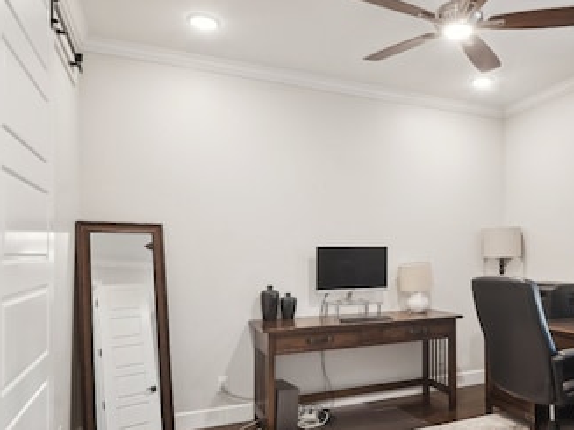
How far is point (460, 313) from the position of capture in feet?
14.4

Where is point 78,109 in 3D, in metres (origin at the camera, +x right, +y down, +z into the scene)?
(-1.30, -0.66, 3.68)

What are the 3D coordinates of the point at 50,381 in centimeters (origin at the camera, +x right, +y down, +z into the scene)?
(-95, 71, 226)

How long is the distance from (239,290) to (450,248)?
1.96 metres

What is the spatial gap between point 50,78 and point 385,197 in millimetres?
2651

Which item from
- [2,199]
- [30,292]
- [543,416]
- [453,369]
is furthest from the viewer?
[453,369]

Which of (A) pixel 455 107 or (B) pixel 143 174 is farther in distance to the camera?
(A) pixel 455 107

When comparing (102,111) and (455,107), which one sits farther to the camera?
(455,107)

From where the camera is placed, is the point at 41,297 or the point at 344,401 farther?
the point at 344,401

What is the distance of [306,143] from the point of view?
4.15 m

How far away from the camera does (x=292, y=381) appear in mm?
3885

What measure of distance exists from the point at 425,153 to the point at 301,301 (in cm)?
177

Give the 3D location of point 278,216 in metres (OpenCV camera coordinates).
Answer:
(-0.03, 0.03, 4.04)

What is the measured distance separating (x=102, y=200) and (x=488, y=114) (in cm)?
343

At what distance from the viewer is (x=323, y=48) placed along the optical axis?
11.9 ft

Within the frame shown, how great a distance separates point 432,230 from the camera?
438cm

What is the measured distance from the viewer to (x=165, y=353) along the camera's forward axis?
3519 mm

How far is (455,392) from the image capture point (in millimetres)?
3643

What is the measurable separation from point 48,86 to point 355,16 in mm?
1717

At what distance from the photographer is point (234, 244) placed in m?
3.93

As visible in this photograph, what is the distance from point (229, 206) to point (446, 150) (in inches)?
81.3

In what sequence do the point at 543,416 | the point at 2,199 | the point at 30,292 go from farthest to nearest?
1. the point at 543,416
2. the point at 30,292
3. the point at 2,199

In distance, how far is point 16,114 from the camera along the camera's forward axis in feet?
5.94
